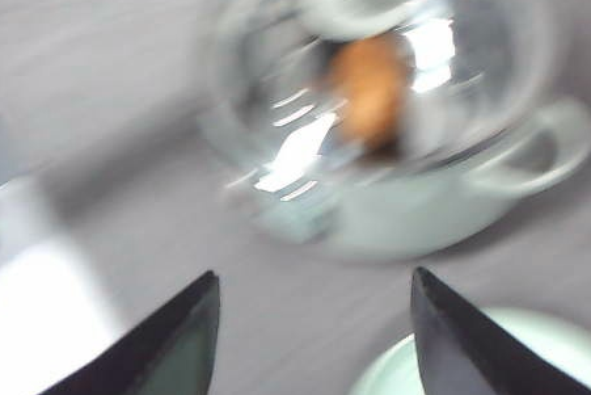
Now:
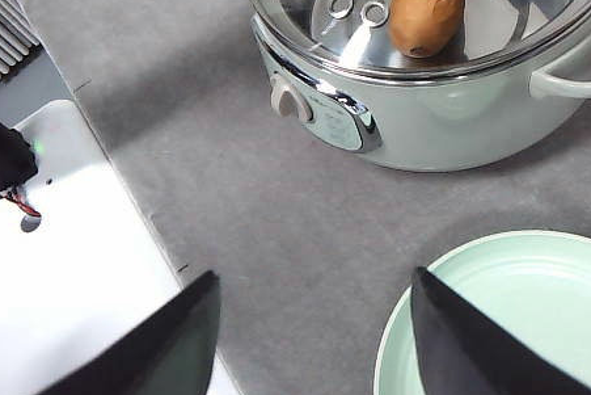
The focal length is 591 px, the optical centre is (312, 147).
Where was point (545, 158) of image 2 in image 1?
[488, 244]
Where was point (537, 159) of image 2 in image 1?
[481, 245]
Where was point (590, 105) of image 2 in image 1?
[526, 194]
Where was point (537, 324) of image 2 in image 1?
out of view
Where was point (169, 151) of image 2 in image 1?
[120, 237]
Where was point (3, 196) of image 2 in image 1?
out of view
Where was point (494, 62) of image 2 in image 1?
[439, 159]
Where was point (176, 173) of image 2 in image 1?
[126, 260]
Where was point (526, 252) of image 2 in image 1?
hidden
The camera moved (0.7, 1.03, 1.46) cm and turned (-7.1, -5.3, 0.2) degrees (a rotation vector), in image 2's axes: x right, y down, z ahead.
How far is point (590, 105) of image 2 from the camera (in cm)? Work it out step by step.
Match in image 1: (526, 194)
Lens distortion: small
With the camera's turn undone = (526, 194) rotated by (7.1, 5.3, -0.2) degrees = (590, 120)
Disparity in y = 120 − 105 = 15 px
Pixels from centre = 120 − 147 = -27 px
Depth = (focal length × move down − pixels from centre × move ahead) ÷ disparity = (591 × 1.03 − (-27) × 1.46) ÷ 15 = (608.73 − (-39.42)) ÷ 15 = 648.15 ÷ 15 = 43.2 cm
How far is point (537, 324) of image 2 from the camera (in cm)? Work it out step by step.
Match in image 1: out of view, so can't triangulate
Depth by eye ≈ 37.6 cm
